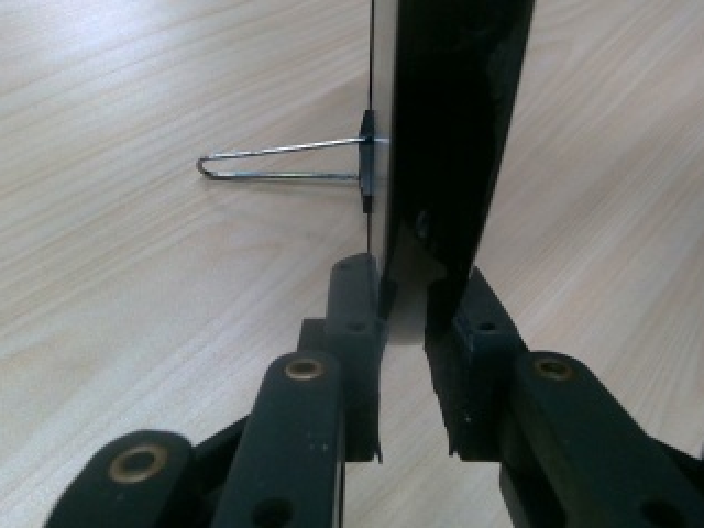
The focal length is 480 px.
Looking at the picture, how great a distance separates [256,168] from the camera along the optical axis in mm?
217

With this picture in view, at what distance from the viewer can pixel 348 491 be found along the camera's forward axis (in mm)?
162

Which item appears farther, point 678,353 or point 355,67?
point 355,67

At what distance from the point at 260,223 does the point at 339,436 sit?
15.2 cm

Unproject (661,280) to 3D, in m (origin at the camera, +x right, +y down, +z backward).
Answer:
(0.150, 0.008, -0.230)

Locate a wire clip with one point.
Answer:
(280,163)

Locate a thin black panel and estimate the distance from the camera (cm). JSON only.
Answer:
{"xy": [449, 133], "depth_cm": 5.8}

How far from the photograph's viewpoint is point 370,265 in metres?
0.098

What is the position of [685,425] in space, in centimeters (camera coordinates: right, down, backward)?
(13.9, 6.8, -19.7)

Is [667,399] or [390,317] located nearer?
[390,317]

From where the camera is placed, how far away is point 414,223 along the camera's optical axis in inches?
2.63

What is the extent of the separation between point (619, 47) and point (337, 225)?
24.6 cm

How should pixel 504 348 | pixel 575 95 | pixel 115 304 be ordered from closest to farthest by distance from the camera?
1. pixel 504 348
2. pixel 115 304
3. pixel 575 95

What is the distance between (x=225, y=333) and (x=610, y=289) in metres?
0.174

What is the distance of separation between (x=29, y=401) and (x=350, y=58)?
21.6cm

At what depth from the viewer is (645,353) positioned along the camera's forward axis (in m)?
0.209

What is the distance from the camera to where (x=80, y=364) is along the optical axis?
166 mm

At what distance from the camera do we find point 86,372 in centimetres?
16.5

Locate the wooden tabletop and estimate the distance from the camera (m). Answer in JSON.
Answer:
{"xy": [53, 221], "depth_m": 0.188}

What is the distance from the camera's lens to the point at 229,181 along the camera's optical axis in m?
0.211
